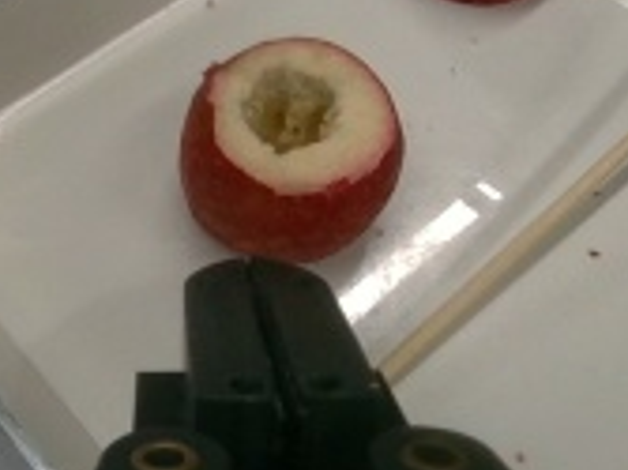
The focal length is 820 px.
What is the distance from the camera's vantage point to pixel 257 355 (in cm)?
8.2

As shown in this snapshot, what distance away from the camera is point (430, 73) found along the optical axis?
145 millimetres

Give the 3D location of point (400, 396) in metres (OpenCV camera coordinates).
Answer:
(0.011, 0.022, 0.116)

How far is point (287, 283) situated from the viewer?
0.336 feet

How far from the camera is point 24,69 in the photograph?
130mm

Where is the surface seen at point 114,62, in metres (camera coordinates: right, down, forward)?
(-0.034, -0.030, 0.138)

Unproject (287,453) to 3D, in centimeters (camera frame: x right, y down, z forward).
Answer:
(-0.3, 2.0, 7.6)

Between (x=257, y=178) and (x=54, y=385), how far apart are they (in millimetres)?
40

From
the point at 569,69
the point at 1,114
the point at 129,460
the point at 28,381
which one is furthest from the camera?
the point at 569,69

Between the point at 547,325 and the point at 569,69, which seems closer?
the point at 547,325

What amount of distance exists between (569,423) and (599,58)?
0.067 metres

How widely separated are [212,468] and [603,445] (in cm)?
7.0

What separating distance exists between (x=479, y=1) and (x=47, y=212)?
84mm

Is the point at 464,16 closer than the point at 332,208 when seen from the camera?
No

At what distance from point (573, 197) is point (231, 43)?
0.061 metres

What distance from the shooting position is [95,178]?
0.126m

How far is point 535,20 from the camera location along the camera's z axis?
6.08 inches

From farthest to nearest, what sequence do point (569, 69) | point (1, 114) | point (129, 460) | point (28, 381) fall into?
point (569, 69) → point (1, 114) → point (28, 381) → point (129, 460)

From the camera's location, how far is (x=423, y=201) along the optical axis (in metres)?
0.132

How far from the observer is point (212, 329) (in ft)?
0.280

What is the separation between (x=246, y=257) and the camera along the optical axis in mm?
115
